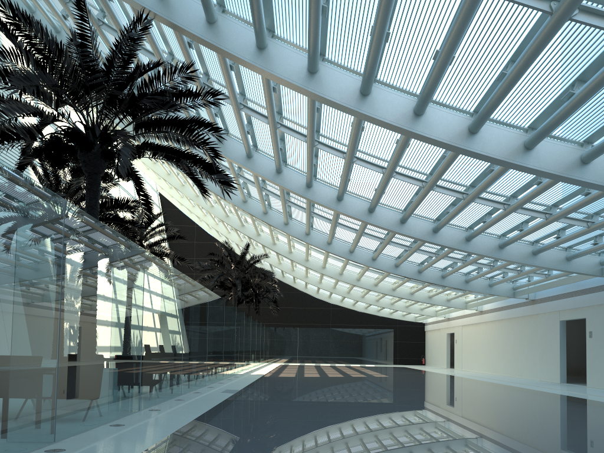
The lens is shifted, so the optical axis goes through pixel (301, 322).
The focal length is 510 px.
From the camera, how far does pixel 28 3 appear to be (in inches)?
576

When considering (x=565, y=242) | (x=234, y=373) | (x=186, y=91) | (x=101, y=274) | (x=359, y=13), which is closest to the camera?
(x=101, y=274)

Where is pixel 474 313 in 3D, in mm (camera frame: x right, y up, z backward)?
(9352, 471, -27875)

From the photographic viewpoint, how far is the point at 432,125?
8.55 m

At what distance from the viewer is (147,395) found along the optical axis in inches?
344

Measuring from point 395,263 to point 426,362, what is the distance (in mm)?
19901

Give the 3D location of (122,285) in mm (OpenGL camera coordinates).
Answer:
(-2603, 536, -7454)

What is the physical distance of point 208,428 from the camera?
698 cm

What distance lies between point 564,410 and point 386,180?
6.18 metres

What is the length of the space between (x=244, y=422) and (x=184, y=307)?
4.42 metres

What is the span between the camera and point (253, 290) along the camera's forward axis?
29.1 m

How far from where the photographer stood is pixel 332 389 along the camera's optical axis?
1424 cm

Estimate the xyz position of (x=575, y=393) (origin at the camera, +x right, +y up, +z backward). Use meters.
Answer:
(7.58, -1.96, -14.22)

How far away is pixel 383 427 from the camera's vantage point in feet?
24.2

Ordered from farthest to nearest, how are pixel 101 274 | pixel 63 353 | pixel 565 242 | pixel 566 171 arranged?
1. pixel 565 242
2. pixel 566 171
3. pixel 101 274
4. pixel 63 353

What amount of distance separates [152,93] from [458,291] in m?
18.2

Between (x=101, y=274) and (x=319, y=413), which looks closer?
(x=101, y=274)

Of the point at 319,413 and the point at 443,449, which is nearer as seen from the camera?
the point at 443,449

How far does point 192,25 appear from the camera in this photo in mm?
8662

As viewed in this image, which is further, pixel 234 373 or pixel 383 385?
pixel 234 373

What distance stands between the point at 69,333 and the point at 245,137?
29.6 feet

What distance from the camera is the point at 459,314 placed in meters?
30.5

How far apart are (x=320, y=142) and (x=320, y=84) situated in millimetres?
3141
